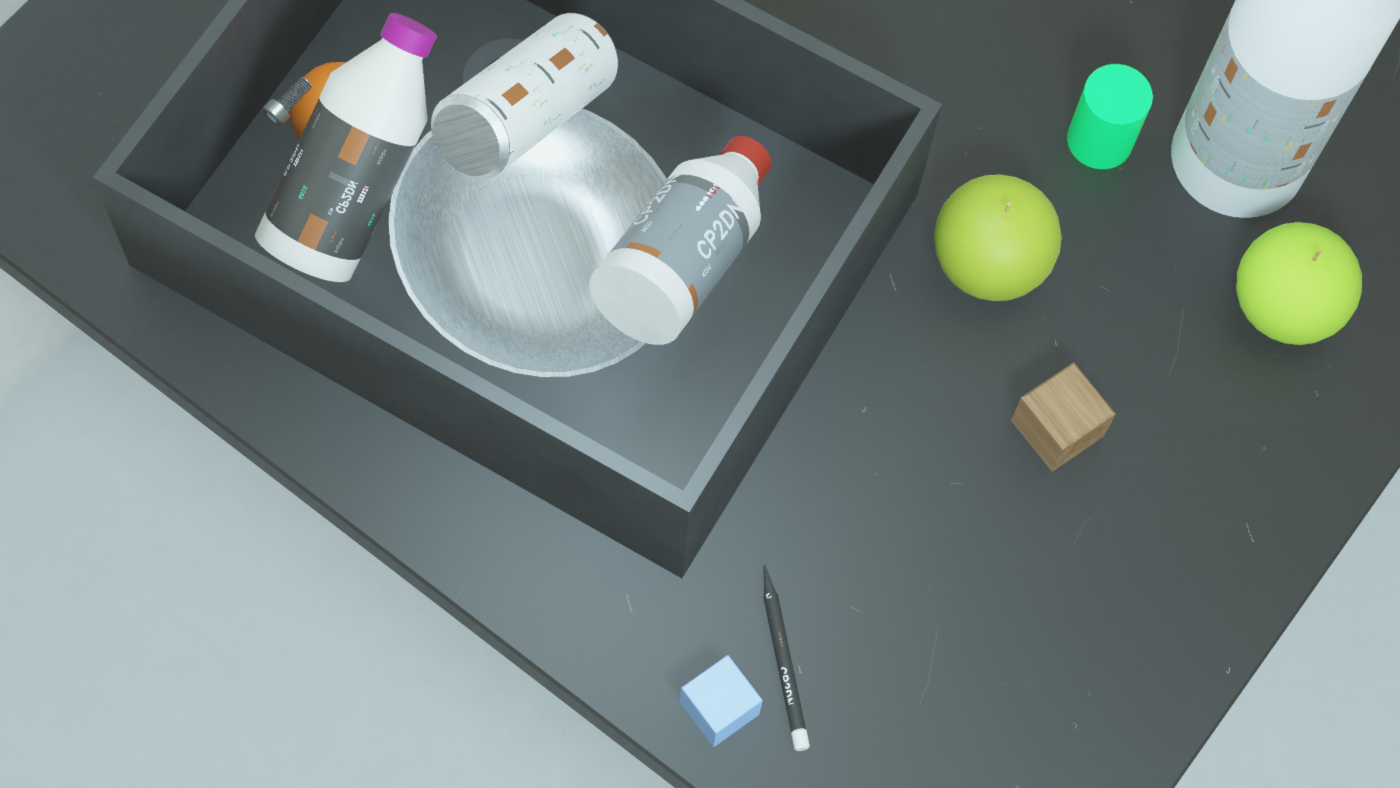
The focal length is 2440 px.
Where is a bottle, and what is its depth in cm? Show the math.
Location: (350, 155)
Edges: (297, 268), (415, 21)
Size in the image = sqrt((415 - 297)^2 + (268 - 21)^2) = 274 px
Actual size ≈ 15.9 cm
Depth = focal length * actual size / size in the image = 2440 * 15.9 / 274 = 141.6 cm
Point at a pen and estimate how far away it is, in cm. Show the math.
Location: (785, 665)
Edges: (764, 565), (802, 750)
Size in the image = sqrt((802 - 764)^2 + (750 - 565)^2) = 189 px
Actual size ≈ 11.4 cm
Depth = focal length * actual size / size in the image = 2440 * 11.4 / 189 = 147.2 cm
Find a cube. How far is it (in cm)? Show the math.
Location: (720, 701)
Edges: (701, 674), (740, 727)
Size in the image = sqrt((740 - 701)^2 + (727 - 674)^2) = 66 px
Actual size ≈ 3.8 cm
Depth = focal length * actual size / size in the image = 2440 * 3.8 / 66 = 140.5 cm
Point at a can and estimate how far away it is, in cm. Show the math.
Location: (524, 96)
Edges: (498, 59), (552, 131)
Size in the image = sqrt((552 - 498)^2 + (131 - 59)^2) = 90 px
Actual size ≈ 5.2 cm
Depth = focal length * actual size / size in the image = 2440 * 5.2 / 90 = 141.0 cm
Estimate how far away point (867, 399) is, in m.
1.511
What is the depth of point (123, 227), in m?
1.465
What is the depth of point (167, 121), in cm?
144.6
